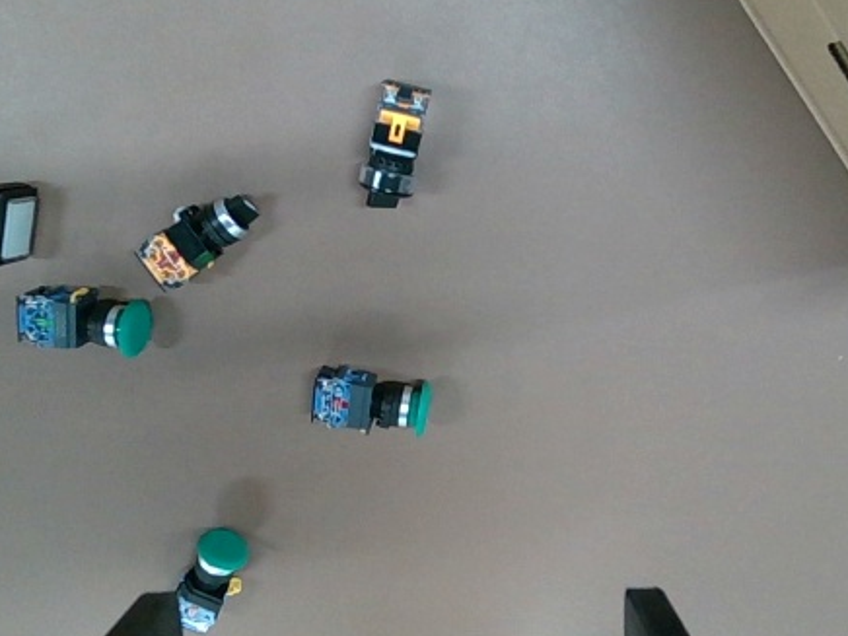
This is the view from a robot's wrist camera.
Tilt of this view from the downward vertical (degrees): 18
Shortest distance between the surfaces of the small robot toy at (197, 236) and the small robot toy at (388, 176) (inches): 2.8
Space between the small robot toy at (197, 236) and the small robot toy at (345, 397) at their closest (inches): 3.9
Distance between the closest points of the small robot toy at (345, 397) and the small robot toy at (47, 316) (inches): 4.4
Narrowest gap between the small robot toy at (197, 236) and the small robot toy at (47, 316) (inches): 0.9
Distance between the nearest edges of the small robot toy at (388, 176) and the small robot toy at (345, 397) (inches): 4.4
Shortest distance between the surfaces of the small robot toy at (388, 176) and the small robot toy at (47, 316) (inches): 6.4
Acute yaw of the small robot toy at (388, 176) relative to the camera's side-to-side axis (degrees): 79
